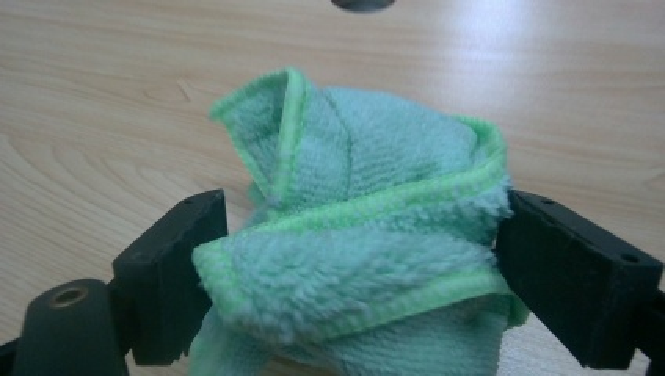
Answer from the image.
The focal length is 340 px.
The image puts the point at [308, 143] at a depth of 0.092 meters.
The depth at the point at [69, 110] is 0.200 meters.
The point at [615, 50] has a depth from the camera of 0.206 meters.
